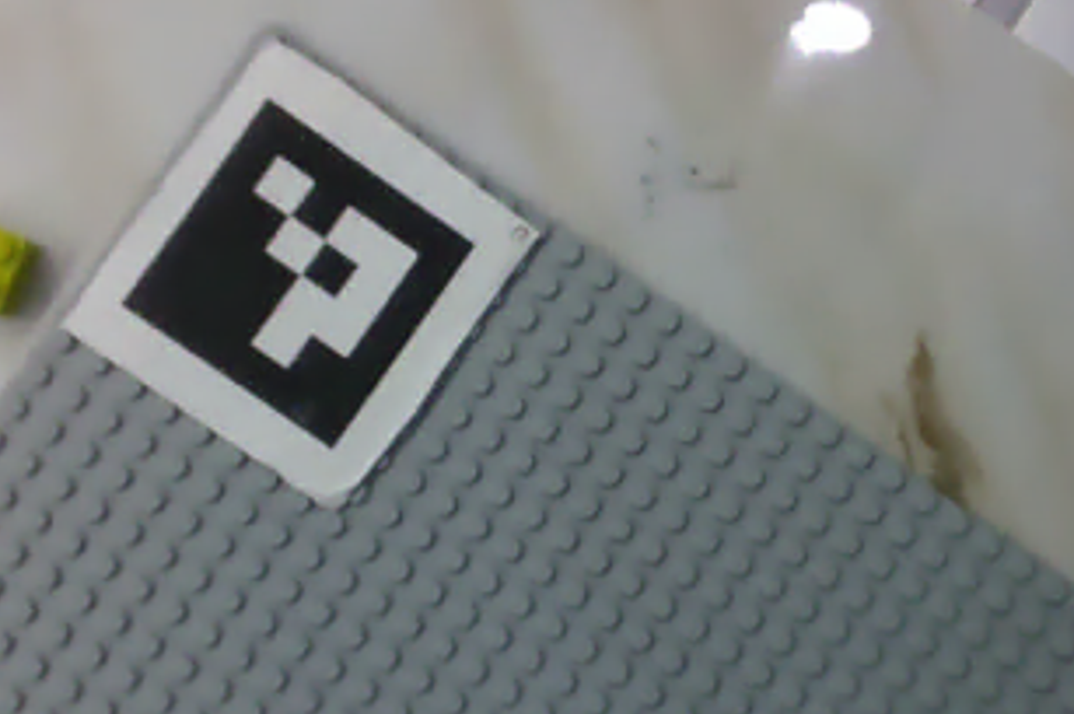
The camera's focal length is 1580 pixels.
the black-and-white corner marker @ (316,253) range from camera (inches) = 12.4
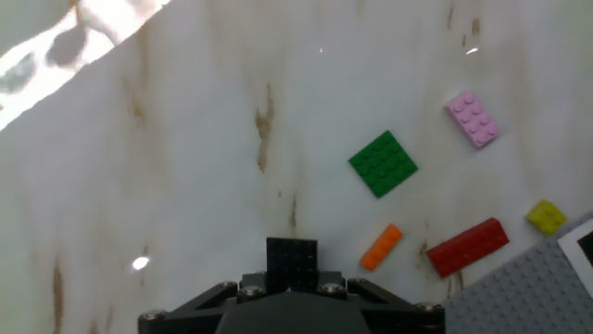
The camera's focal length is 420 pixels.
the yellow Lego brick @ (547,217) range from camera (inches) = 10.3
